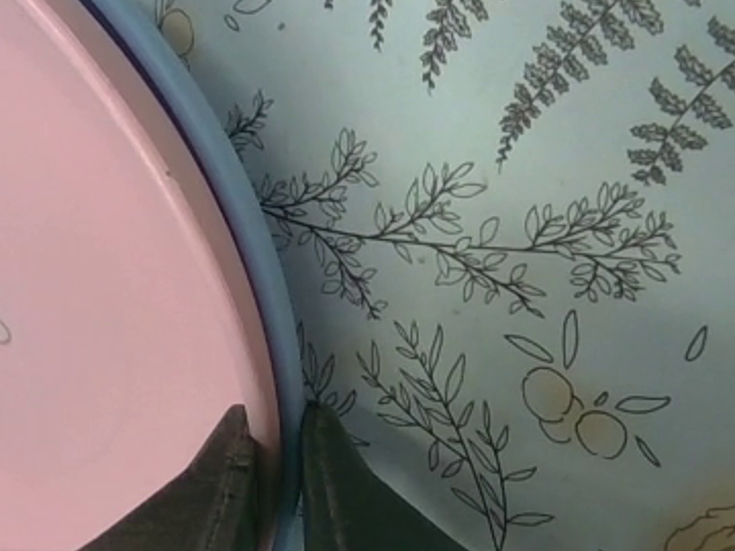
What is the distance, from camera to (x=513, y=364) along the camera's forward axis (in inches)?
5.47

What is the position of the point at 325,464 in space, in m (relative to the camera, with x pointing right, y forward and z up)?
(-0.006, 0.108, -0.026)

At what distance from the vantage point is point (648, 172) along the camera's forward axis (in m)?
0.12

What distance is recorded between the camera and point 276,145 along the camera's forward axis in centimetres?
15.9

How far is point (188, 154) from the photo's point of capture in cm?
11.0

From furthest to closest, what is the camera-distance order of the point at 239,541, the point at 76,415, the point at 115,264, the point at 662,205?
the point at 76,415, the point at 115,264, the point at 662,205, the point at 239,541

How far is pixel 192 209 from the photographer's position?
107 mm

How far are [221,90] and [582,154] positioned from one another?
0.250 ft

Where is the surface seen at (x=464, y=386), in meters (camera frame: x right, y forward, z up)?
(0.017, 0.145, -0.020)

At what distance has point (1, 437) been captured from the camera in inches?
7.39

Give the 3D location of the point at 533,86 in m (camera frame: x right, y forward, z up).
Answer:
(0.025, 0.128, 0.029)

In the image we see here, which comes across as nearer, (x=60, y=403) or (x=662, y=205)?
(x=662, y=205)

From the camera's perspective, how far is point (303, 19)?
0.15 m

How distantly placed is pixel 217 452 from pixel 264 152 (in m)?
0.07

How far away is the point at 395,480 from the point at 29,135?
97mm

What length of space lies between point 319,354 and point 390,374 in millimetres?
17

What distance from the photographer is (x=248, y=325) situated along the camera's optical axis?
4.54 inches

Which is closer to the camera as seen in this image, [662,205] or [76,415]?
[662,205]

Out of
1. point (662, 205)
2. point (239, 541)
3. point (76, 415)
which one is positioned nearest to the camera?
point (239, 541)

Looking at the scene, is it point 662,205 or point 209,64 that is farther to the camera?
point 209,64

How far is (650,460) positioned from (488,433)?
28 millimetres

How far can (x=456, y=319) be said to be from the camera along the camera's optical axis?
144mm

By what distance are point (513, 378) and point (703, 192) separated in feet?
0.14
